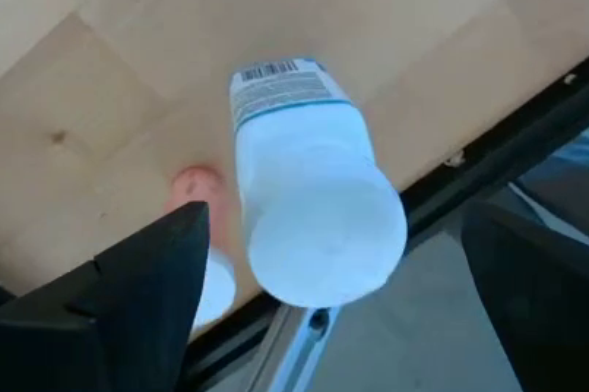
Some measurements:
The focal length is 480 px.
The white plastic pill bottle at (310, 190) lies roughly 1 cm from the fingertips.
